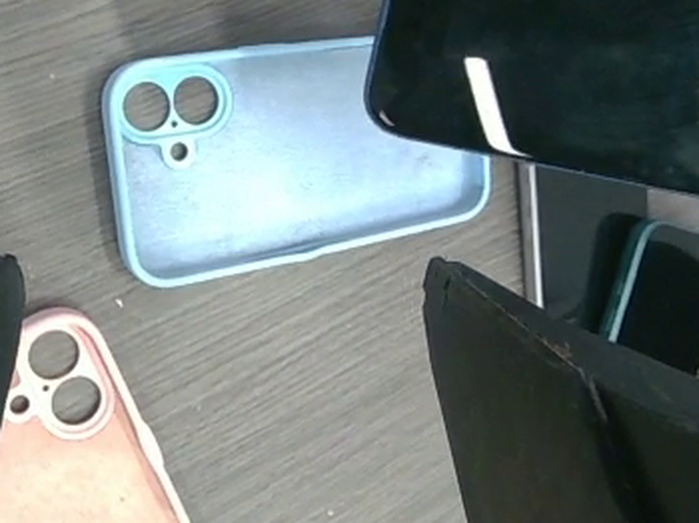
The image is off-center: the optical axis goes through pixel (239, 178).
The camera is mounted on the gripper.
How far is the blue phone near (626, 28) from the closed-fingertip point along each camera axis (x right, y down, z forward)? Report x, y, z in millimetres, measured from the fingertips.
(93, -53, 31)
